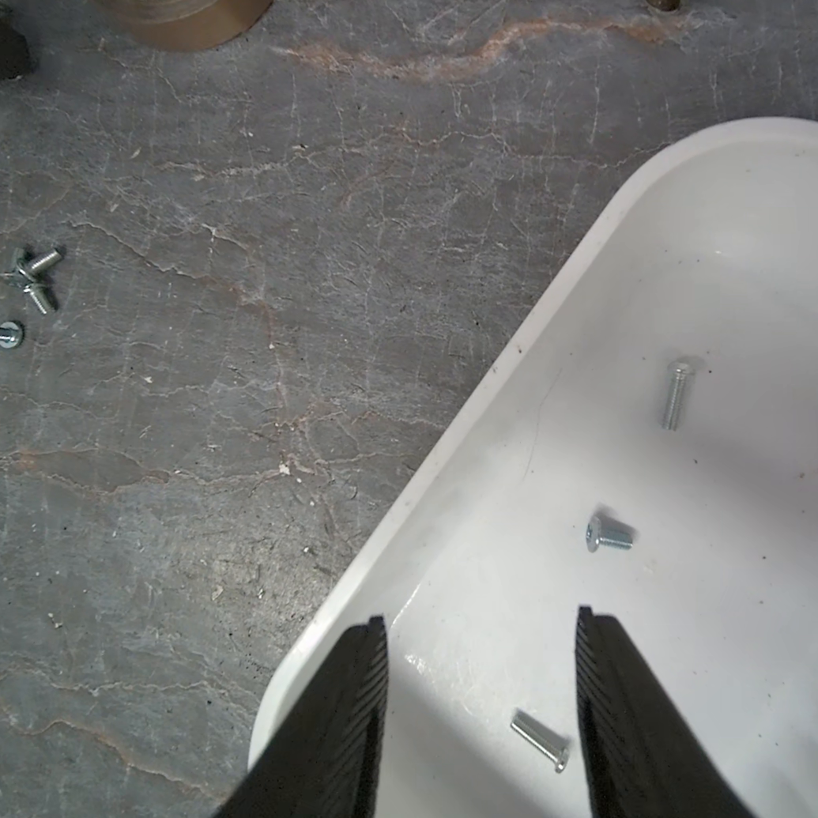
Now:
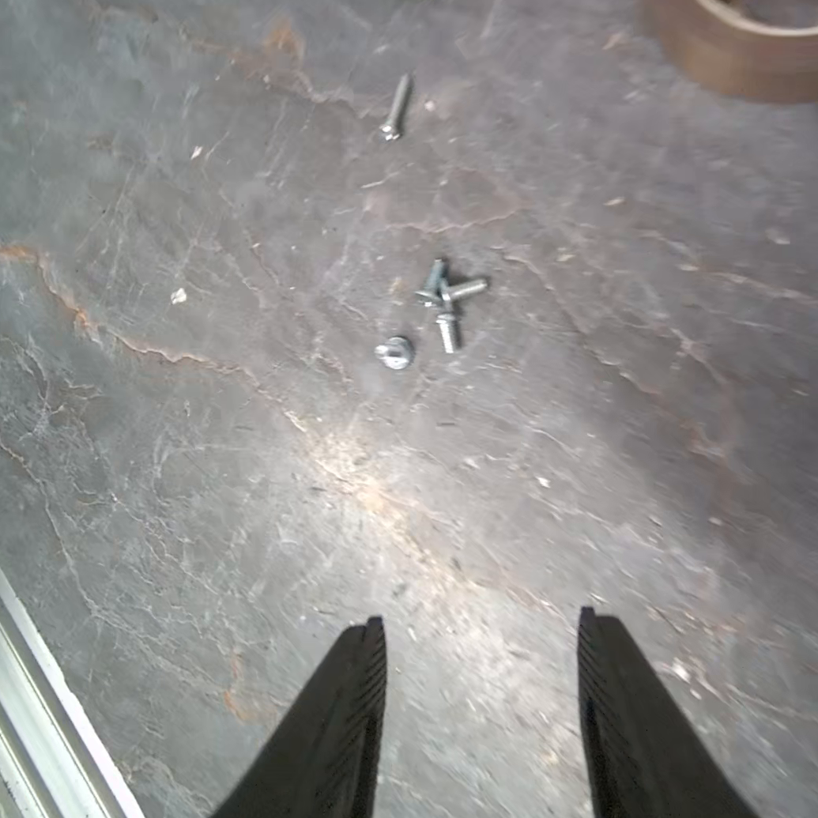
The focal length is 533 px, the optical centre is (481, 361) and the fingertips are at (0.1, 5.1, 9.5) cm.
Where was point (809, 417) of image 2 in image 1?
[305, 244]
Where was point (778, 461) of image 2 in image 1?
[296, 284]
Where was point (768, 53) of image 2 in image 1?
[173, 9]
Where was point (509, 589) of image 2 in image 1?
[148, 476]
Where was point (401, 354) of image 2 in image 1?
[15, 334]
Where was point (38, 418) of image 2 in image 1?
out of view
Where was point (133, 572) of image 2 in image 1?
out of view
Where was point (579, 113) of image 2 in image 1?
[93, 102]
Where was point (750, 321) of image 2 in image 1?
[248, 196]
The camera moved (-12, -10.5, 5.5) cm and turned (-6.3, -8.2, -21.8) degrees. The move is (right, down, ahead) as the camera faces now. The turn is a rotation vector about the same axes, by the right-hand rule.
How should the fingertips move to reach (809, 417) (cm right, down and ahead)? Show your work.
Match in image 1: (305, 244)
Lens distortion: small
With the camera's turn undone = (305, 244) rotated by (6.3, 8.2, 21.8) degrees = (446, 143)
Parallax in x = 446 − 809 = -363 px
Pixels from centre = 446 − 481 = -35 px
Depth = (focal length × move right − pixels from centre × move ahead) / parallax = (533 × (-12) − (-35) × 5.5) / (-363) = (-6396 − (-192.5)) / (-363) = -6203.5 / (-363) = 17.1 cm
Right of the camera = (x − centre x) × depth / focal length = (809 − 481) × 17.1 / 533 = 10.5 cm
Down from the camera = (y − centre y) × depth / focal length = (417 − 361) × 17.1 / 533 = 1.8 cm
Offset = (right, down, depth) − fingertips = (10.5, 1.8, 17.1) − (0.1, 5.1, 9.5) = (10.4, -3.3, 7.6) cm
Would the fingertips close on that exact spot? no
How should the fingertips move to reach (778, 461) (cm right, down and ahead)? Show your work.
Match in image 1: (296, 284)
Lens distortion: small
With the camera's turn undone = (296, 284) rotated by (6.3, 8.2, 21.8) degrees = (424, 179)
Parallax in x = 424 − 778 = -354 px
Pixels from centre = 424 − 481 = -57 px
Depth = (focal length × move right − pixels from centre × move ahead) / parallax = (533 × (-12) − (-57) × 5.5) / (-354) = (-6396 − (-313.5)) / (-354) = -6082.5 / (-354) = 17.2 cm
Right of the camera ≈ 9.6 cm
Down from the camera ≈ 3.0 cm
Offset = (right, down, depth) − fingertips = (9.6, 3.0, 17.2) − (0.1, 5.1, 9.5) = (9.5, -2.1, 7.7) cm
Would the fingertips close on that exact spot? no
